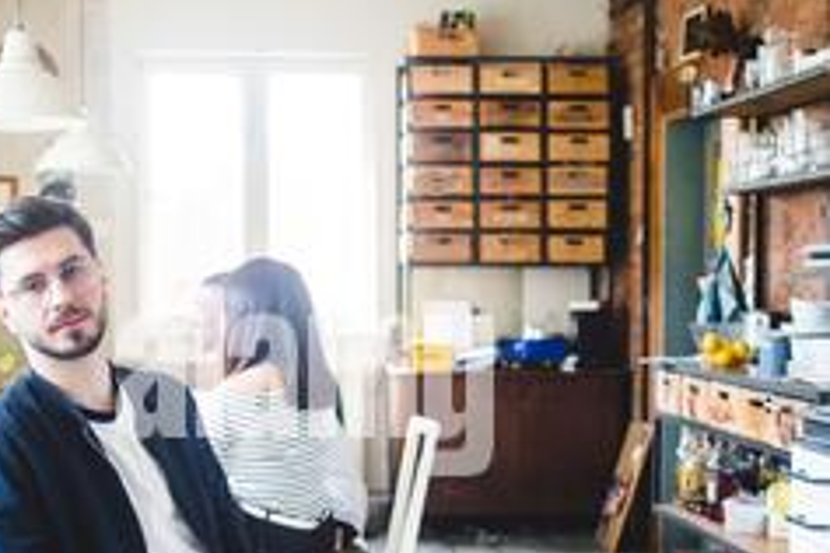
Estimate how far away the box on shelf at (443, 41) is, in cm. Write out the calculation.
Endpoints: (407, 42), (479, 41)
Actual size ≈ 37.7 cm
Size in pixels = √((479 − 407)² + (42 − 41)²) = 72 px
Focal length ≈ 1510 px
Distance = focal length × actual size ÷ size in pixels = 1510 × 37.7 ÷ 72 = 790.7 cm
